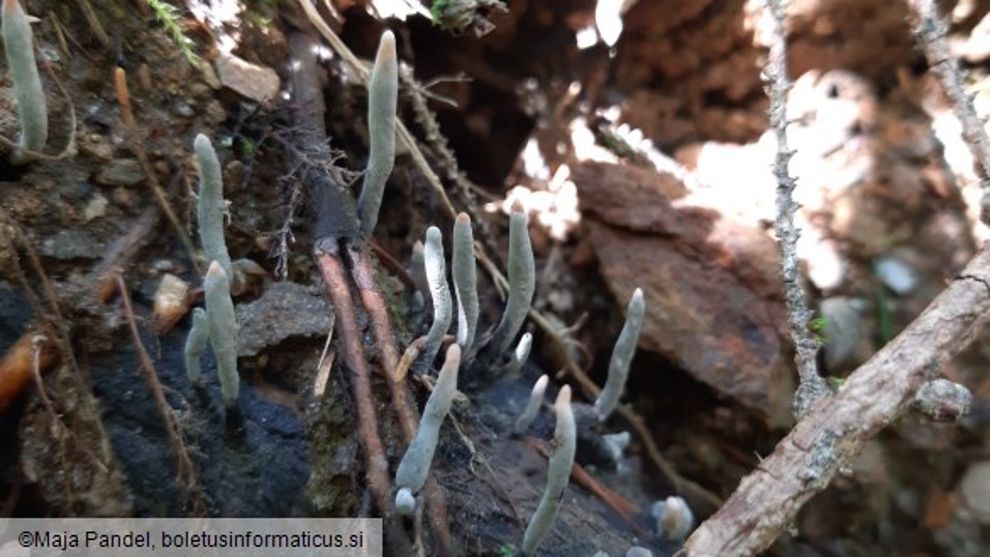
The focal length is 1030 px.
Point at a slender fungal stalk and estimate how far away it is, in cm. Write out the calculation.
Location: (427, 434)
Endpoints: (400, 513), (457, 346)
Apparent size = sqrt((457 - 400)^2 + (513 - 346)^2) = 176 px
Actual size ≈ 2.9 cm
Distance from the camera = focal length * actual size / apparent size = 1030 * 2.9 / 176 = 17.0 cm
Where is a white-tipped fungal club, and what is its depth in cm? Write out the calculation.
Location: (379, 131)
Endpoints: (369, 234), (390, 31)
Apparent size = sqrt((390 - 369)^2 + (234 - 31)^2) = 204 px
Actual size ≈ 3.6 cm
Distance from the camera = focal length * actual size / apparent size = 1030 * 3.6 / 204 = 18.2 cm
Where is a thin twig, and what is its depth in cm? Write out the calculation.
Location: (359, 378)
Endpoints: (325, 253), (386, 517)
Apparent size = sqrt((386 - 325)^2 + (517 - 253)^2) = 271 px
Actual size ≈ 4.9 cm
Distance from the camera = focal length * actual size / apparent size = 1030 * 4.9 / 271 = 18.6 cm
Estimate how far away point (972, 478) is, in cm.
22.5
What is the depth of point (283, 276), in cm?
19.9
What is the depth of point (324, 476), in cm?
18.4
